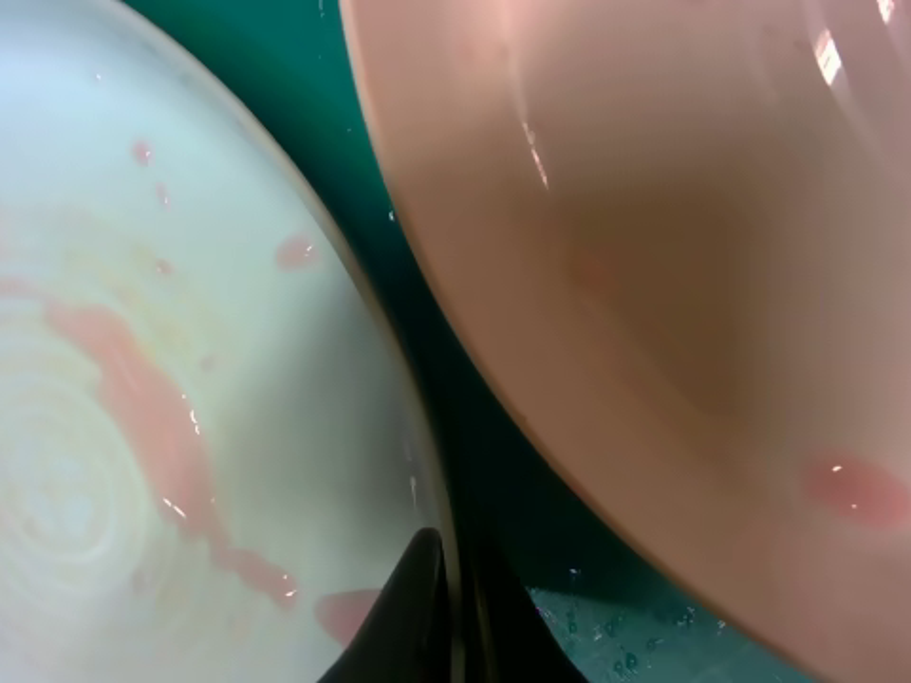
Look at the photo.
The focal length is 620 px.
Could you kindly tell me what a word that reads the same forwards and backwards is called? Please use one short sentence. Such a word is called a palindrome.
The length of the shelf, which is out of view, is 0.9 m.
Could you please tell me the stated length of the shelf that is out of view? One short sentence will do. The stated length of the shelf is 0.9 m.
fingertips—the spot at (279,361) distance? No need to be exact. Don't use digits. four centimetres
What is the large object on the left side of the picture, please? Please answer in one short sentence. It is a pale, round dish that looks like a plate.
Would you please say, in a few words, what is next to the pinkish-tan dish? A pale whitish dish
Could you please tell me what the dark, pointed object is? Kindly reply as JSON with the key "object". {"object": "gripper fingertips"}
